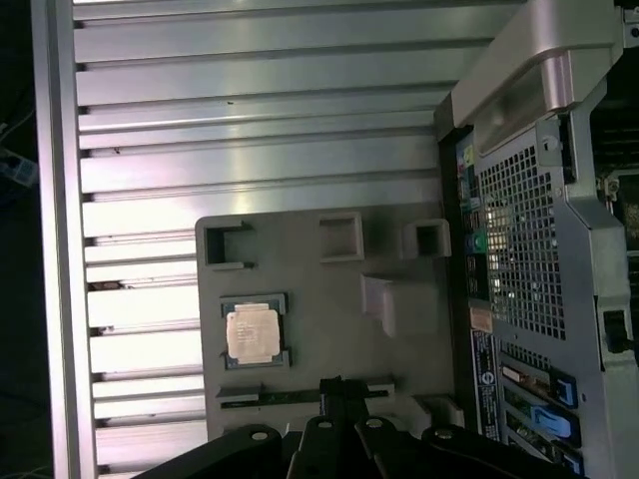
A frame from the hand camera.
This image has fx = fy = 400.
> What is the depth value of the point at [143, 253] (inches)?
13.7 in
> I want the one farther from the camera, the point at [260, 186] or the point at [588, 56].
the point at [260, 186]
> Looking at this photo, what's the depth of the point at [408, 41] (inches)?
14.1 in
